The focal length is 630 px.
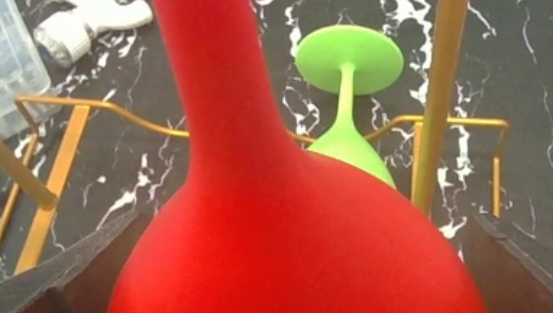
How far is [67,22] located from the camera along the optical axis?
0.50 m

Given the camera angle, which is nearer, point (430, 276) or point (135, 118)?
point (430, 276)

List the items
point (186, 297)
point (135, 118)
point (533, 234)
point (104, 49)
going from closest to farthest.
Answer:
1. point (186, 297)
2. point (533, 234)
3. point (135, 118)
4. point (104, 49)

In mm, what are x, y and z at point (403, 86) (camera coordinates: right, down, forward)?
(96, -53, 466)

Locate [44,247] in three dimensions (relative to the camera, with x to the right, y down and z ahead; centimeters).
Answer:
(-14.2, 5.6, 39.7)

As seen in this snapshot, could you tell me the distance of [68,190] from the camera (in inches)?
18.22

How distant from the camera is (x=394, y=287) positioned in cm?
9.9

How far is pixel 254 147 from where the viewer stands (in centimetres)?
9.2

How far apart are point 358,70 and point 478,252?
1.052 ft

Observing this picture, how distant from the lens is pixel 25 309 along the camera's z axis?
9.3cm

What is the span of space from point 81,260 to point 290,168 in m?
0.05

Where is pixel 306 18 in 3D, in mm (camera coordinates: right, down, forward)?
(25, -113, 512)

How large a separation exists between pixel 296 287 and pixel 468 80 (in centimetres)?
39.8

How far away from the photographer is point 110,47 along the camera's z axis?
524 mm

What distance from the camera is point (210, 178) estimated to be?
0.315 feet

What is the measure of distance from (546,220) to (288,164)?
0.35 metres

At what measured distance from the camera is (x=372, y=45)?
1.368 ft

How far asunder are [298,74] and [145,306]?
0.40 meters

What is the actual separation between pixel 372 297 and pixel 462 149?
1.170ft

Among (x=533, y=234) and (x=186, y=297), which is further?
(x=533, y=234)

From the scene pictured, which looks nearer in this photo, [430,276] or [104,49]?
[430,276]

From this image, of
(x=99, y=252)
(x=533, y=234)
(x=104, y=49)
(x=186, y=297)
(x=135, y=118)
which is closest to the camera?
(x=186, y=297)

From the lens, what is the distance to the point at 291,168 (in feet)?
0.32
